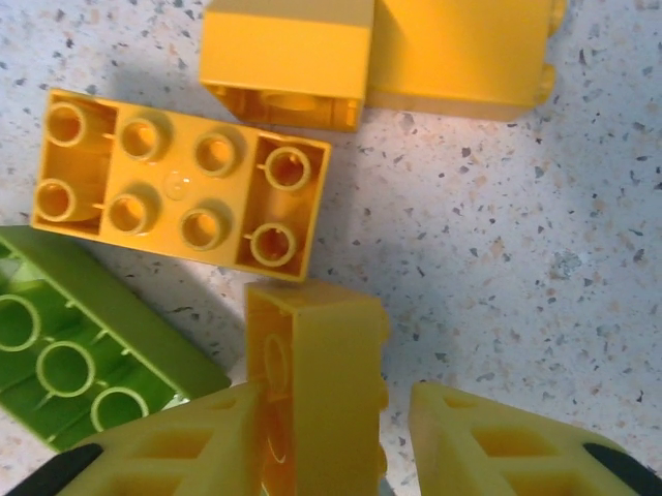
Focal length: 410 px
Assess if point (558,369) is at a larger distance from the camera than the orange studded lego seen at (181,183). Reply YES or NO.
YES
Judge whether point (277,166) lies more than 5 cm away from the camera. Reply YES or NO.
YES
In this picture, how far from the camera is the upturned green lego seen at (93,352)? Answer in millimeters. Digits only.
91
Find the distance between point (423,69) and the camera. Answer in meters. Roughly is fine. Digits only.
0.09
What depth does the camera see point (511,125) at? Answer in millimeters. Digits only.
104
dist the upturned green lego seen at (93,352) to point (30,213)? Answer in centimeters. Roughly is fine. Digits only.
5
